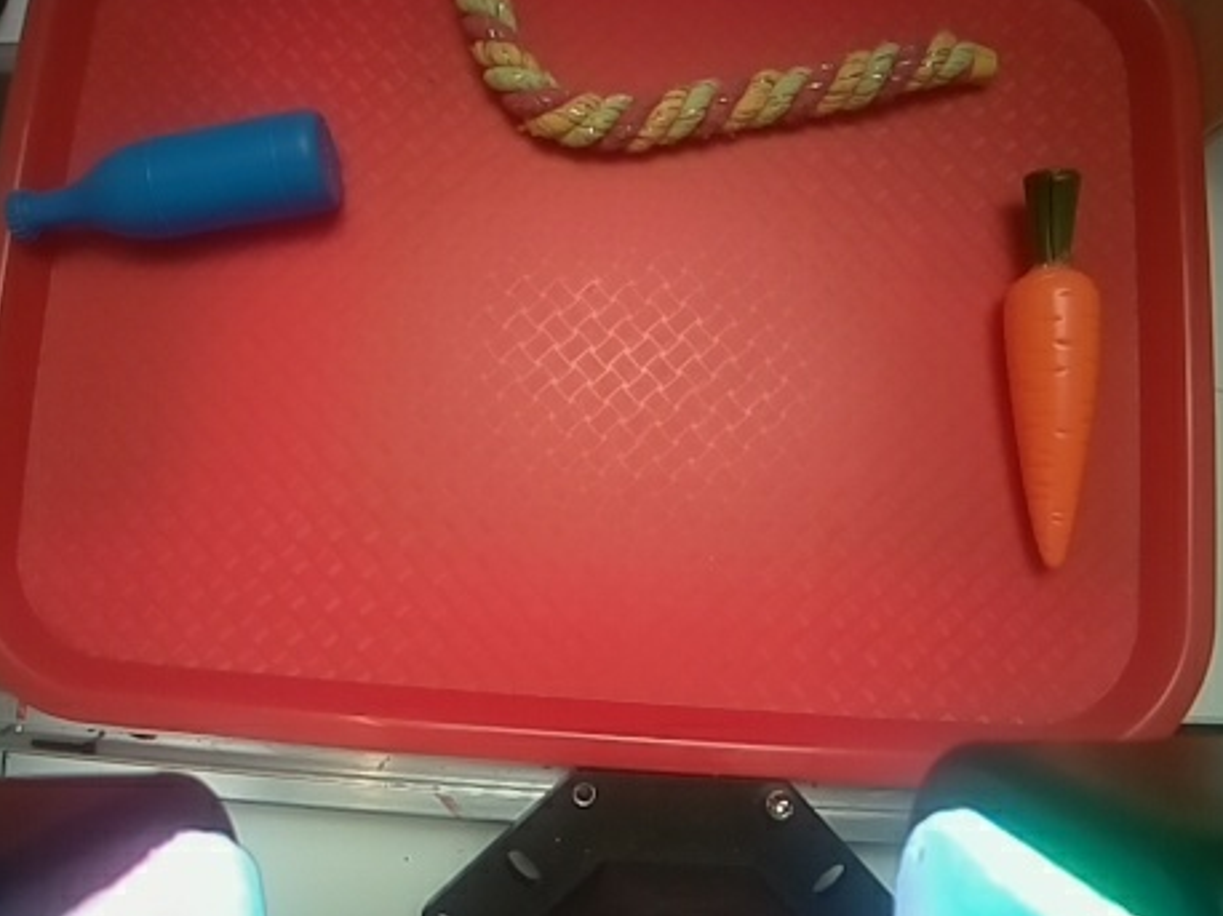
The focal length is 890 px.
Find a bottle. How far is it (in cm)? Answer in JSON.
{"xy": [182, 180], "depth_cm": 28.1}
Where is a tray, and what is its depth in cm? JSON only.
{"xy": [543, 676], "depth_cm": 29.2}
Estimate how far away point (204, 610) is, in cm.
29.8
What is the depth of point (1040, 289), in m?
0.280
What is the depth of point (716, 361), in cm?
30.0
